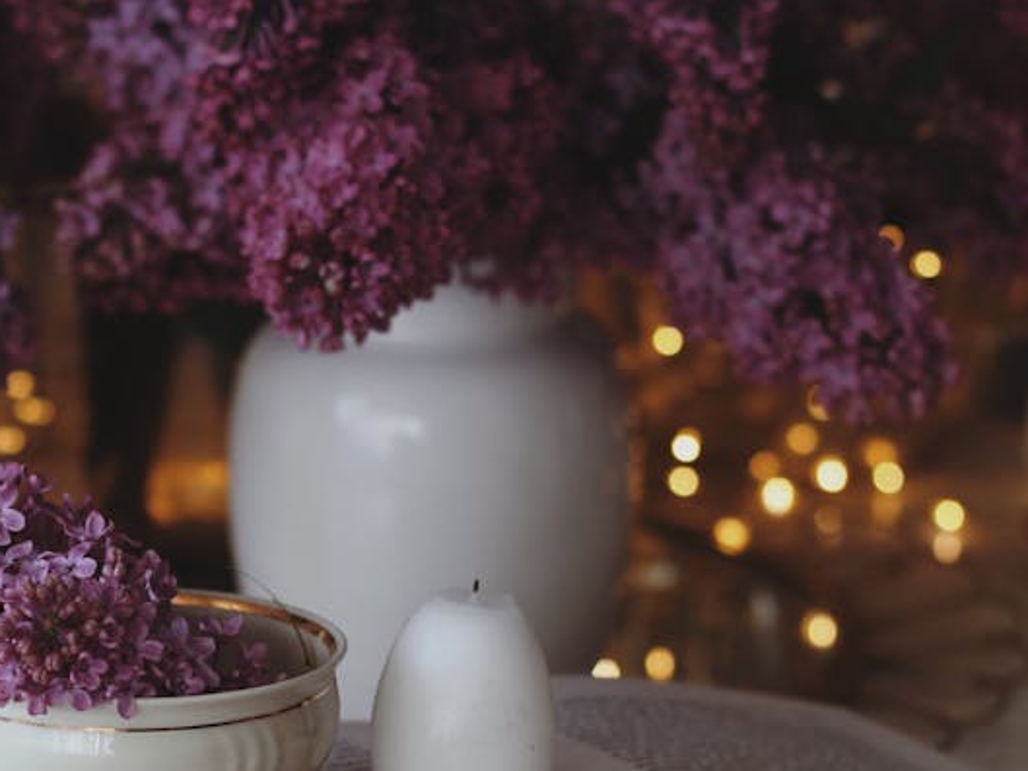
[INFO] less depth (the white ceramic teacup vs the white ceramic vase): white ceramic teacup
[INFO] less depth (the surface at <350, 113> vs the surface at <10, 154>): surface at <350, 113>
[INFO] the surface at <580, 465> depth (cm): 110.5
[INFO] the surface at <391, 579> distance from lens (cm): 110.2
[INFO] straight-line distance the white ceramic vase at <434, 476> to the white ceramic teacup at <111, 760> (cm): 31.5
